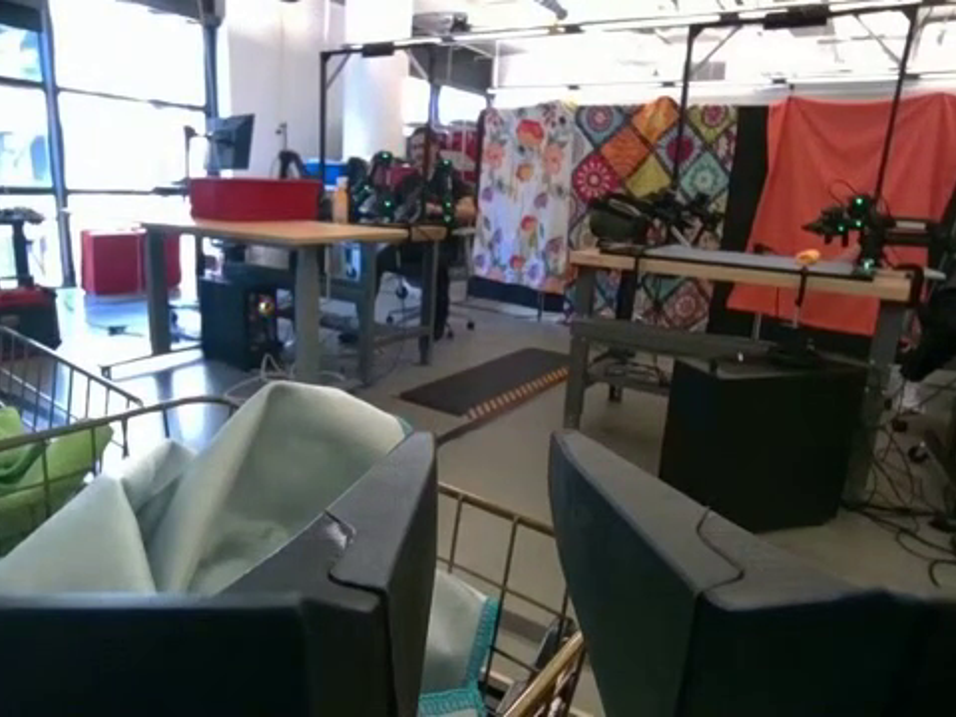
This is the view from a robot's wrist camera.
**Question:** Given the gripper's current pointing direction, how far ahead of the fingertips is the blue towels located at (212, 496)?
**Answer:** Along the gripper's pointing direction, the blue towels located at (212, 496) lies ahead of the fingertips by 4.9 inches.

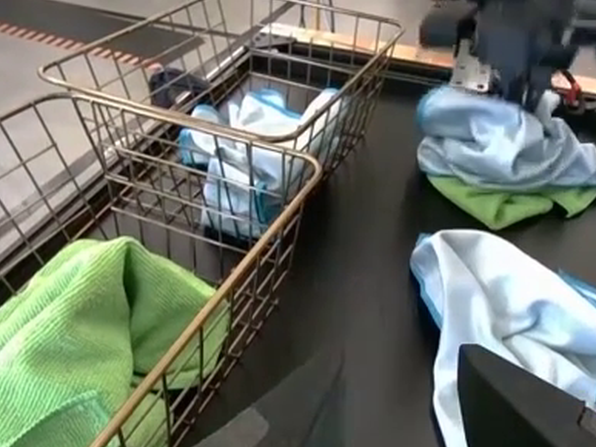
**Question:** Given the gripper's current pointing direction, how far ahead of the fingertips is the pale blue towel located at (508, 142)?
**Answer:** Along the gripper's pointing direction, the pale blue towel located at (508, 142) lies ahead of the fingertips by 15.3 inches.

